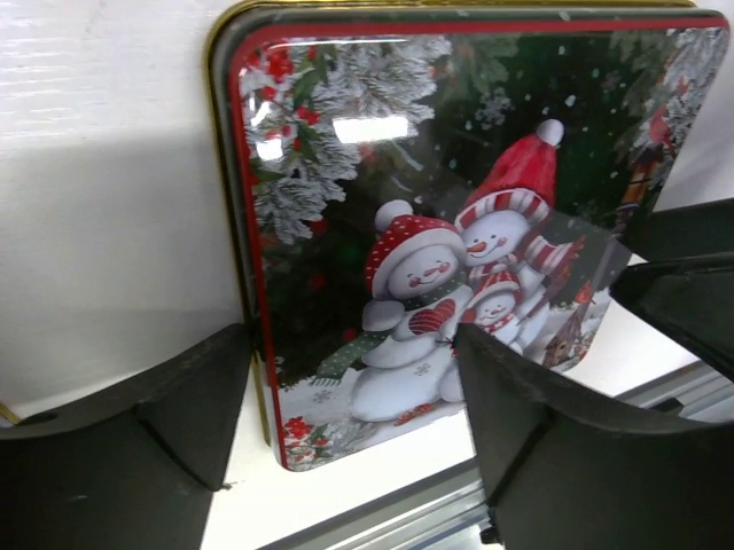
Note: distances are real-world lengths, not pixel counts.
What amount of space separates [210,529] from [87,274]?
0.148 meters

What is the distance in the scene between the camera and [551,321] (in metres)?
0.197

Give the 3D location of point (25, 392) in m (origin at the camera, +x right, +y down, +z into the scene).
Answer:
(-0.096, 0.031, 0.124)

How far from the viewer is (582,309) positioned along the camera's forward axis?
0.203 meters

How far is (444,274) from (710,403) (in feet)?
1.515

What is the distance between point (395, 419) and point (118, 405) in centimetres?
12.3

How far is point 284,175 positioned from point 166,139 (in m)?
0.029

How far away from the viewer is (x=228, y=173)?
109mm

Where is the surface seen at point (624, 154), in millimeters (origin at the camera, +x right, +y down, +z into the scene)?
(88, -44, 154)

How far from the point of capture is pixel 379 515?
28.1 centimetres

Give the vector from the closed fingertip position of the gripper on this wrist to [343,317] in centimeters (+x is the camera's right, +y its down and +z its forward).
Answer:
(-0.3, -0.5, -0.9)

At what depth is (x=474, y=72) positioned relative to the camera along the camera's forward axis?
0.112m

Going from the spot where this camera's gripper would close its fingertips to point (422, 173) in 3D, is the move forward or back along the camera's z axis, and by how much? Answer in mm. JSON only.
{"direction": "back", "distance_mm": 27}

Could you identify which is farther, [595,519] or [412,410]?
[412,410]

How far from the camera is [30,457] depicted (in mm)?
61

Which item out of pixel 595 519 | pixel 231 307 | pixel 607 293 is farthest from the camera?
pixel 607 293

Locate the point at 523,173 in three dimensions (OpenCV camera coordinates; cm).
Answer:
(4.7, -3.3, 13.8)

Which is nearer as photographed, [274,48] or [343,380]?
[274,48]

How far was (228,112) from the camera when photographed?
95 millimetres

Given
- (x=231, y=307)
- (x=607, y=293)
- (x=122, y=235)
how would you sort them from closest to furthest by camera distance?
1. (x=122, y=235)
2. (x=231, y=307)
3. (x=607, y=293)

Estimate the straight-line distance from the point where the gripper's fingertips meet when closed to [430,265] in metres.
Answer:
0.033

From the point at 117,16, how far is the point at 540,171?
0.388 feet

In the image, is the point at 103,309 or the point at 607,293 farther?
the point at 607,293

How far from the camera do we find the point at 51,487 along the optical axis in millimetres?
65

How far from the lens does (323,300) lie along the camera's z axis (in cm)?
13.3

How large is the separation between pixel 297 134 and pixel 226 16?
28 millimetres

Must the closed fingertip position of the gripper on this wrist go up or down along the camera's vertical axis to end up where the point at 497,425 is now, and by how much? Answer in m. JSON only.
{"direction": "down", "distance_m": 0.024}
